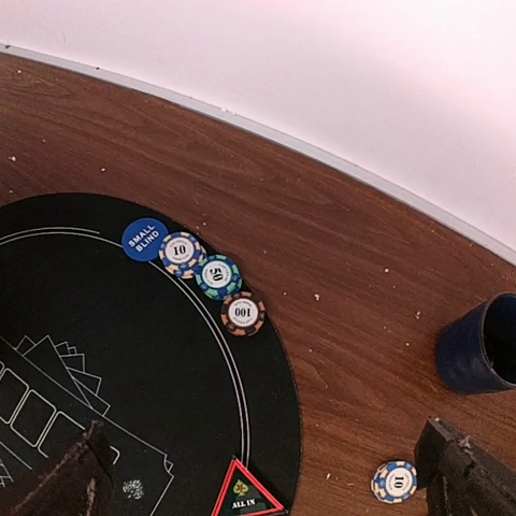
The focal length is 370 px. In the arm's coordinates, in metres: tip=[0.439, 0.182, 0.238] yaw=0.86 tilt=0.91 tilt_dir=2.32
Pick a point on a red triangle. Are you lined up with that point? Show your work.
Red triangle: pixel (237, 467)
Going straight down, the gripper lands at: (235, 440)
Offset right in the picture ~ 0.002 m
Offset up in the picture ~ -0.024 m
Picture right, in the arm's axes = (cos(yaw), sin(yaw)) = (cos(0.86), sin(0.86)) = (0.652, 0.758)
Picture up, in the arm's axes = (-sin(yaw), cos(yaw)) = (-0.758, 0.652)
Move = offset right * picture right + offset up * picture up = 0.002 * (0.652, 0.758) + (-0.024) * (-0.758, 0.652) = (0.019, -0.014) m
Goal = tip + move = (0.439, 0.182) + (0.019, -0.014) = (0.458, 0.168) m
Length of the move = sqrt(0.019**2 + (-0.014)**2) = 0.024 m
Lined up (within 0.02 m)? 0.024 >= 0.02, so no
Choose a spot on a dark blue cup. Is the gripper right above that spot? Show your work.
Dark blue cup: pixel (477, 338)
Going straight down, the gripper lands at: (235, 440)
Offset right in the picture ~ 0.199 m
Offset up in the picture ~ 0.066 m
Picture right, in the arm's axes = (cos(yaw), sin(yaw)) = (cos(0.86), sin(0.86)) = (0.652, 0.758)
Picture up, in the arm's axes = (-sin(yaw), cos(yaw)) = (-0.758, 0.652)
Move = offset right * picture right + offset up * picture up = 0.199 * (0.652, 0.758) + 0.066 * (-0.758, 0.652) = (0.080, 0.194) m
Goal = tip + move = (0.439, 0.182) + (0.080, 0.194) = (0.519, 0.376) m
Length of the move = sqrt(0.080**2 + 0.194**2) = 0.210 m
Lined up (within 0.02 m)? 0.210 >= 0.02, so no
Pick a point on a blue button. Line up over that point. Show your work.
Blue button: pixel (143, 237)
Going straight down, the gripper lands at: (235, 440)
Offset right in the picture ~ -0.095 m
Offset up in the picture ~ 0.190 m
Picture right, in the arm's axes = (cos(yaw), sin(yaw)) = (cos(0.86), sin(0.86)) = (0.652, 0.758)
Picture up, in the arm's axes = (-sin(yaw), cos(yaw)) = (-0.758, 0.652)
Move = offset right * picture right + offset up * picture up = -0.095 * (0.652, 0.758) + 0.190 * (-0.758, 0.652) = (-0.206, 0.052) m
Goal = tip + move = (0.439, 0.182) + (-0.206, 0.052) = (0.233, 0.234) m
Length of the move = sqrt((-0.206)**2 + 0.052**2) = 0.212 m
Lined up before the move (within 0.02 m)? 0.212 >= 0.02, so no
